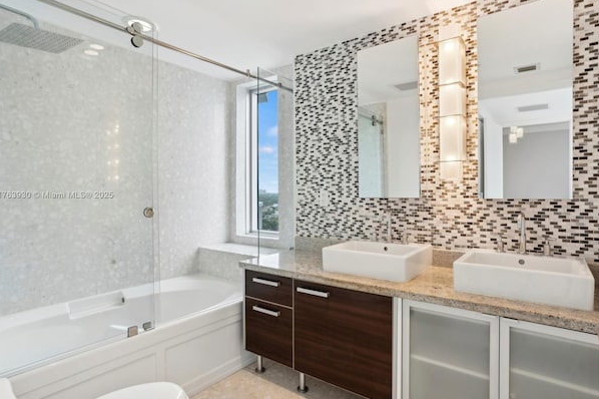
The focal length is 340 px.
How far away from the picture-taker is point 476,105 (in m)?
2.10

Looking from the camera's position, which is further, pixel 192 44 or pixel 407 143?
pixel 192 44

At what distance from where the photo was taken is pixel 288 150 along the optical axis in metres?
3.09

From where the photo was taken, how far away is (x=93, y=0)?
2228 mm

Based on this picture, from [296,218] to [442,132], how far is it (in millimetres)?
1390

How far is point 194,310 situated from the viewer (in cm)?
320

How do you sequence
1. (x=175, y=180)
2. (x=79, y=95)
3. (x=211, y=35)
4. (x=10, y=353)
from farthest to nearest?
1. (x=175, y=180)
2. (x=211, y=35)
3. (x=79, y=95)
4. (x=10, y=353)

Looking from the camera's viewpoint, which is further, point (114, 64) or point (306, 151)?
point (306, 151)

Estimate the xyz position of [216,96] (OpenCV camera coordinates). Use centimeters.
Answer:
(-93, -116, 387)

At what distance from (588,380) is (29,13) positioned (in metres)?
3.29

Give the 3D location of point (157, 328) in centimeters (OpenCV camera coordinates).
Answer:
(-86, 78, 211)

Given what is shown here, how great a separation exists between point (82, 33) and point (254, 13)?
3.56ft

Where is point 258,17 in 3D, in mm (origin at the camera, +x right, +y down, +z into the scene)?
(-282, -1271, 2383)

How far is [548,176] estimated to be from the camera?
6.14 ft

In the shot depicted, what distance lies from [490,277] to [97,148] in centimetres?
238

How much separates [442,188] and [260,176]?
1484mm

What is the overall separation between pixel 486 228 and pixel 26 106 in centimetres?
281

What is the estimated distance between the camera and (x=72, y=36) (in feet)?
6.91

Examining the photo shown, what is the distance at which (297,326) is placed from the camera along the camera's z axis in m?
2.14

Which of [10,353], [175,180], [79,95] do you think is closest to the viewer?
[10,353]

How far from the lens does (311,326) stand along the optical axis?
2.08 meters

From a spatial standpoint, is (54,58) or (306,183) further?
(306,183)

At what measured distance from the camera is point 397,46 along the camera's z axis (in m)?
2.39
